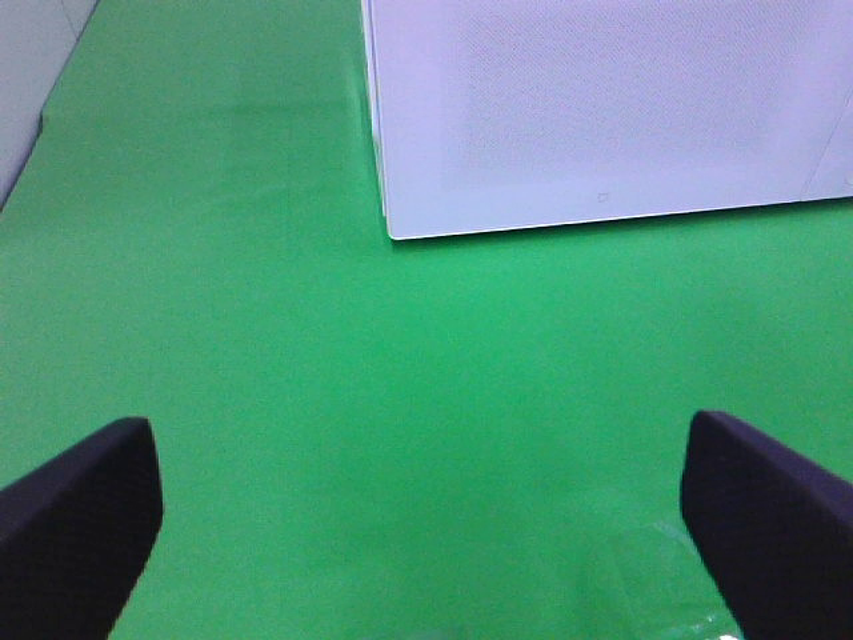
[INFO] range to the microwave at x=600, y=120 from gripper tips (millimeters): 420
